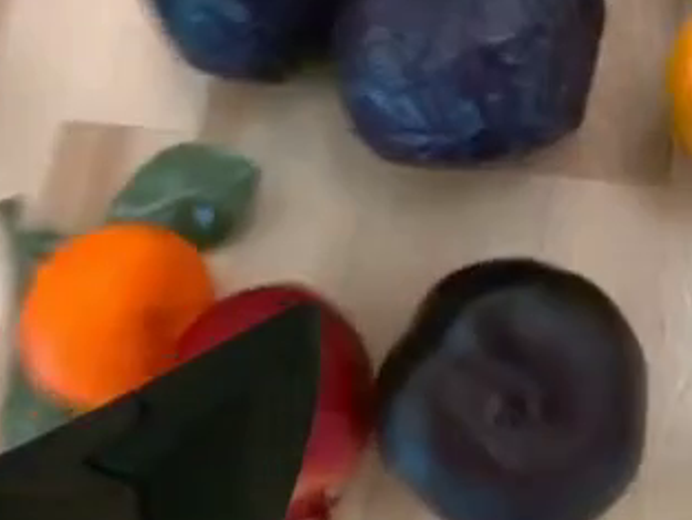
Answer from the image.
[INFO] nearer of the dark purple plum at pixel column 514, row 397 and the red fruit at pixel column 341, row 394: dark purple plum
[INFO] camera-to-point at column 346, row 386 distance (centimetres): 15
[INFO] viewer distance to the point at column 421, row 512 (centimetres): 17
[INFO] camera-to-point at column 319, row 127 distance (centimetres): 20
